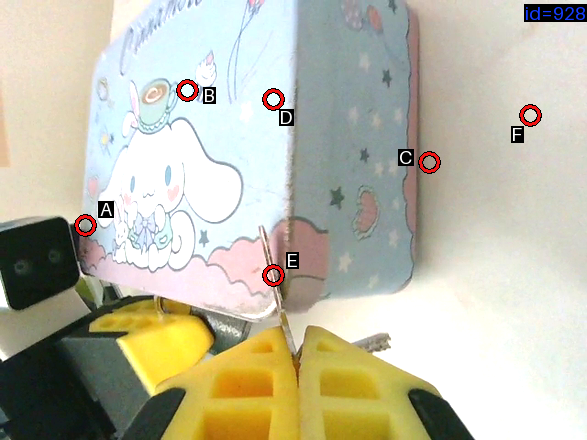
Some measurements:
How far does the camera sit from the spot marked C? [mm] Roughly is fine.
146 mm
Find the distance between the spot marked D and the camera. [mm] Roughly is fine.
98 mm
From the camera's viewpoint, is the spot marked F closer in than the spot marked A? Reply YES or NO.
YES
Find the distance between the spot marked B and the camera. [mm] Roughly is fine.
131 mm
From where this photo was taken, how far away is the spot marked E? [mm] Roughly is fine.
88 mm
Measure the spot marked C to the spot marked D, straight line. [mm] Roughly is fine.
79 mm
